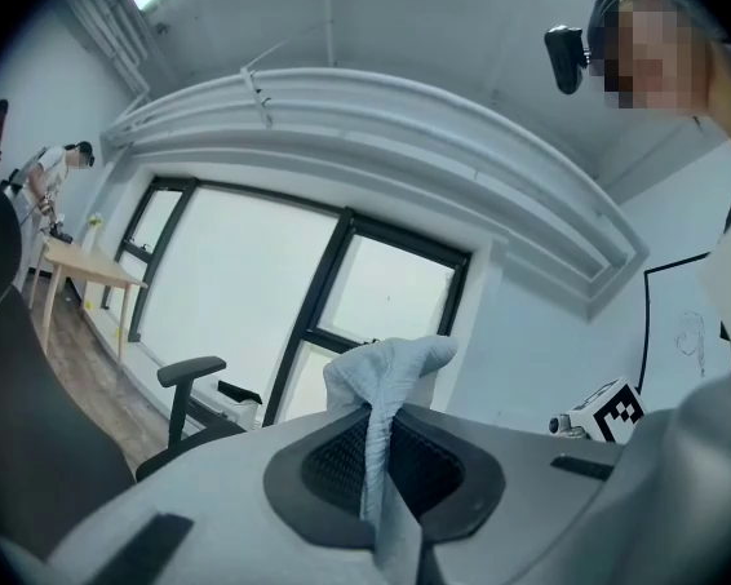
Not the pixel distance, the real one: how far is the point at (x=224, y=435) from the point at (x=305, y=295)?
It's about 2.8 feet.
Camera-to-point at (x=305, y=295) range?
The depth is 4.0 feet.
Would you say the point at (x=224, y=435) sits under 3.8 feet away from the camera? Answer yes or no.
yes
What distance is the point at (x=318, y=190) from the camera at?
The point at (x=318, y=190) sits about 4.0 feet away.
